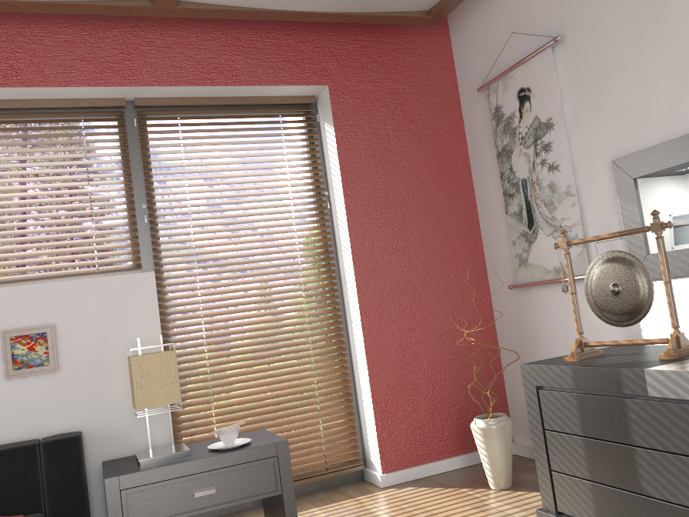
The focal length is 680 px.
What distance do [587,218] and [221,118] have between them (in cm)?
190

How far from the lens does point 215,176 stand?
3.54m

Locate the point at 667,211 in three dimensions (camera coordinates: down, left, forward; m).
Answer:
(-0.19, -1.33, 2.76)

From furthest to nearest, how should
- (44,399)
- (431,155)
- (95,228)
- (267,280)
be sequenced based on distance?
(431,155), (267,280), (95,228), (44,399)

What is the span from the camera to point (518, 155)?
341 centimetres

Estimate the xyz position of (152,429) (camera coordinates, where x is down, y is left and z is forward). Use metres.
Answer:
(0.75, 0.84, 3.02)

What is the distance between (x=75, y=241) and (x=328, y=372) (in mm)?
1421

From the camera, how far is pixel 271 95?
3.65 meters

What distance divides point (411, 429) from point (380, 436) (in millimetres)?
176

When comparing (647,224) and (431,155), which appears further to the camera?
(431,155)

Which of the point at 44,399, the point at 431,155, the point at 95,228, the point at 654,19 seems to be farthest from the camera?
the point at 431,155

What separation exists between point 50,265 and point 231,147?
3.54 feet

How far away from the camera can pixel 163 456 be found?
2733 mm

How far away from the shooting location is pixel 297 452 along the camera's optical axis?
3.53m

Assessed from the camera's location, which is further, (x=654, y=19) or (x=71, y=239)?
(x=71, y=239)

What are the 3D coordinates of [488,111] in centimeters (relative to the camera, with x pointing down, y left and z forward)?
(-79, -78, 365)

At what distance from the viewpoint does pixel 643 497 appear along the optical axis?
2.12 meters

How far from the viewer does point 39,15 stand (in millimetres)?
3155

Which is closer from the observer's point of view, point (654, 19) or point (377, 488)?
point (654, 19)

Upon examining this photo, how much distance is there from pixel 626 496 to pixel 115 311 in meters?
2.15

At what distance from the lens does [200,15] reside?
125 inches

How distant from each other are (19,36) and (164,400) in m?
1.78

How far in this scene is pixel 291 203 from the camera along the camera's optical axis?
3670 millimetres
